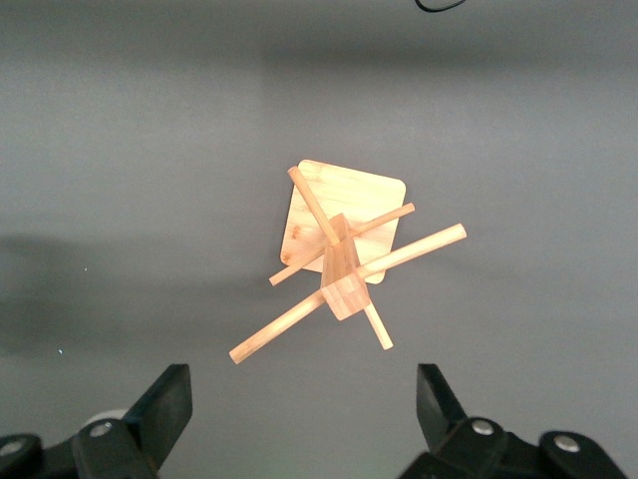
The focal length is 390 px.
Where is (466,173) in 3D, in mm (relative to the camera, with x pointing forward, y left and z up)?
(572, -214, 101)

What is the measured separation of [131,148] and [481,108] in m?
0.522

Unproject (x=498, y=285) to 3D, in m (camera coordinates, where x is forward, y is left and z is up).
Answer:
(0.601, -0.277, -0.070)

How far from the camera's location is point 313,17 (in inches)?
21.22

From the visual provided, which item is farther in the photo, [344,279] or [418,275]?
[418,275]

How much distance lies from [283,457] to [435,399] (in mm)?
641

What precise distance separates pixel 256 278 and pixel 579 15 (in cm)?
59.7

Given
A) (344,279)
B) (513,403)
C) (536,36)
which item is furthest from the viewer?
(513,403)

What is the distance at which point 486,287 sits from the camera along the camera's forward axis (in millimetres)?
602

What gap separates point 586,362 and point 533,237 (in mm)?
232

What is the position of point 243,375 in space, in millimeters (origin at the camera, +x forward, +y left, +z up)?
(639, 130, -224)

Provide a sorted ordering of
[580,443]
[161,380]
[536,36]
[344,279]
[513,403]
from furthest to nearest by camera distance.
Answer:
[513,403]
[536,36]
[344,279]
[161,380]
[580,443]

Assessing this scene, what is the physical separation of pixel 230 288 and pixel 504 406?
19.40 inches

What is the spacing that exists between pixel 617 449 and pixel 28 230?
1.031 m

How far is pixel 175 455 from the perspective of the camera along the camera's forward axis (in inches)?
26.36

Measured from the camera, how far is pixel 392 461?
661 millimetres

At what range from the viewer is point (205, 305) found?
61.9 centimetres

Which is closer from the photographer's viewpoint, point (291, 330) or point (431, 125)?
point (431, 125)

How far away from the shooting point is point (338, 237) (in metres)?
0.402

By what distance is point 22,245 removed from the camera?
60.9 centimetres

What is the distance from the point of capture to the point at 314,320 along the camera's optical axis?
61.9cm

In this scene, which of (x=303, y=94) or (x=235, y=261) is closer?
(x=303, y=94)

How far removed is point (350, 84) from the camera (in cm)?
55.4
